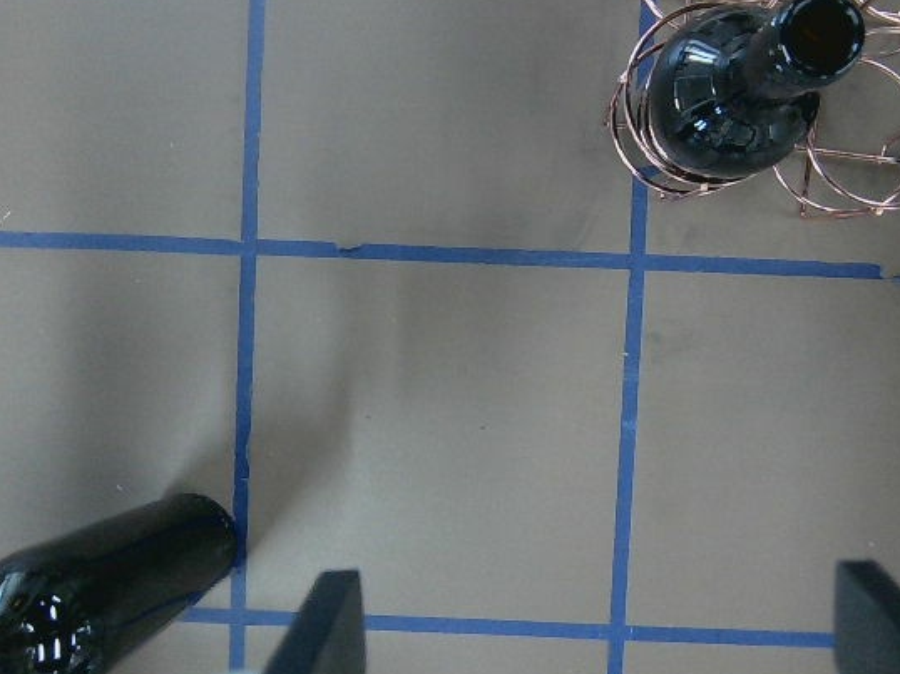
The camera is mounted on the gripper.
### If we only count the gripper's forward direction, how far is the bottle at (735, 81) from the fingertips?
14.5 centimeters

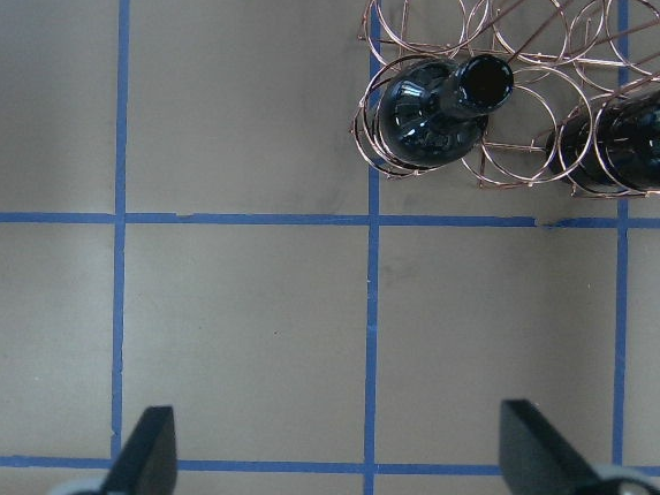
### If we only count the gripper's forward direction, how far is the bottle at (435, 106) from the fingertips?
16.8 centimeters

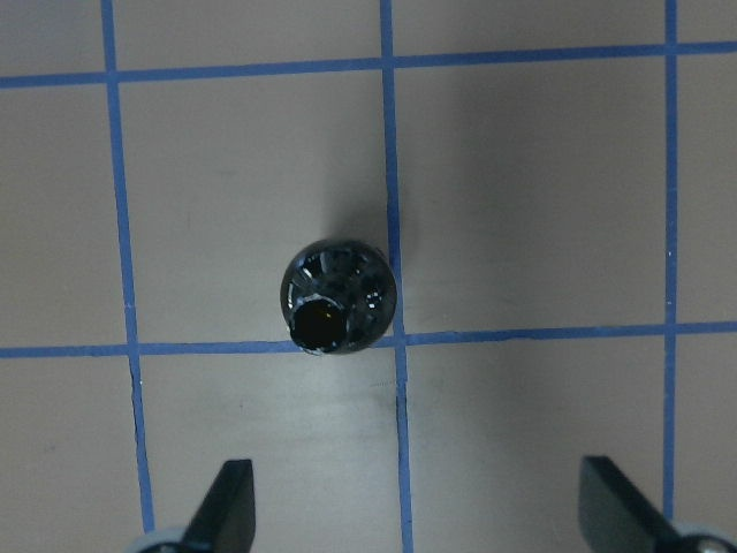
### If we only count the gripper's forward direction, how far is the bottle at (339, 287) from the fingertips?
11.3 centimeters

